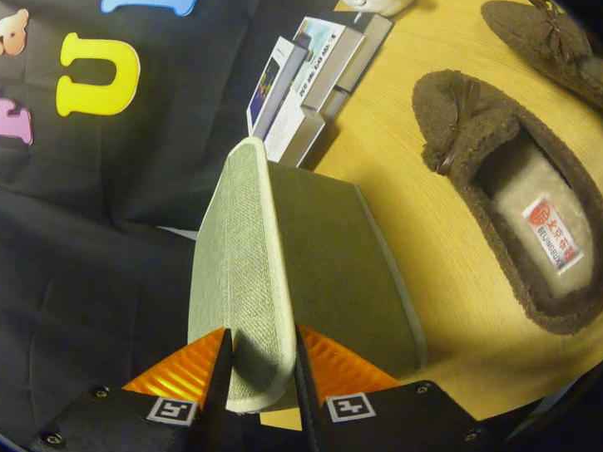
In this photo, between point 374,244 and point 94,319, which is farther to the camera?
point 94,319

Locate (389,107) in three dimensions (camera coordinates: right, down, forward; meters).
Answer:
(0.121, -0.175, 0.314)

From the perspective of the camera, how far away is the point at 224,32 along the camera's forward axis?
0.551 metres

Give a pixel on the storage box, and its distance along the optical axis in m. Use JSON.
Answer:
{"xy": [342, 270], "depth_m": 0.231}

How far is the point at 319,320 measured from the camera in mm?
182

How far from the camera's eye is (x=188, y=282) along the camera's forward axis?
3.189ft

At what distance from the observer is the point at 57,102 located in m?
0.553

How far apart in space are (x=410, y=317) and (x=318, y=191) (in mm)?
181

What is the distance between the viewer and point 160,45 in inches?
20.97

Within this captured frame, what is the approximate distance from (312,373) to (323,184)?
254mm

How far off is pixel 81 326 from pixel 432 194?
3.381 feet

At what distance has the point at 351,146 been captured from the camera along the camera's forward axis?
0.388 m

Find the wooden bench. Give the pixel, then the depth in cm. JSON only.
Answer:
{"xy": [429, 262], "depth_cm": 24.7}

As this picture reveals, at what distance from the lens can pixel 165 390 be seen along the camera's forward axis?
0.242ft

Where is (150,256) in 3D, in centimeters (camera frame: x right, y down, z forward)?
(-59.2, 14.2, 95.9)

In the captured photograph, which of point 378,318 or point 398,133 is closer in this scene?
point 378,318

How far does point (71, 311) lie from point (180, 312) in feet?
1.356

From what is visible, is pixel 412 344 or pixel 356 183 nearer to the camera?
pixel 412 344

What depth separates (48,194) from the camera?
825 millimetres
